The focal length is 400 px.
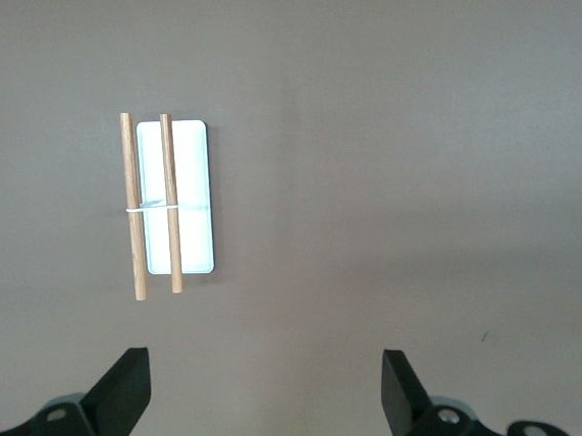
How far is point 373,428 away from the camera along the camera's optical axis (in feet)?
2.186

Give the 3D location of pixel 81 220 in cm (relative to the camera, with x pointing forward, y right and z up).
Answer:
(62.7, -33.6, -0.4)

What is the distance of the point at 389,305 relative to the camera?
25.26 inches

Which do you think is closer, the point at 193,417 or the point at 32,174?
the point at 32,174

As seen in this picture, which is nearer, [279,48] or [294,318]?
[279,48]

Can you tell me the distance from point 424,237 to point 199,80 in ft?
1.402

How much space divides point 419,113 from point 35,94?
592 millimetres

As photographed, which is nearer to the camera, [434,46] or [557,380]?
[434,46]

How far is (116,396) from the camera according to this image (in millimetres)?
123

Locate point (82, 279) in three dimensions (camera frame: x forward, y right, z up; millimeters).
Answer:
(638, -341, -101)

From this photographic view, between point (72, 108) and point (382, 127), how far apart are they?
1.571 feet

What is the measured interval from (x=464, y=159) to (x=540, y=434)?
58.0 cm

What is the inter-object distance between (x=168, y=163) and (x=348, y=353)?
1.358ft

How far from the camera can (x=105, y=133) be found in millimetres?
612

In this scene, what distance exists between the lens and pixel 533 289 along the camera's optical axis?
638 mm

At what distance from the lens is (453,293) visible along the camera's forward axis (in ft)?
2.097

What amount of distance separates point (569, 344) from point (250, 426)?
552 mm

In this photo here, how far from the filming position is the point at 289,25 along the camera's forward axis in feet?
1.947

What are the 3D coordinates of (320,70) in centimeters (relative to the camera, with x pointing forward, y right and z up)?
(60.0, 4.5, 22.3)

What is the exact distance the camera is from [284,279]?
637 millimetres

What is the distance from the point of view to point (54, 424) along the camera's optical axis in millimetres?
101
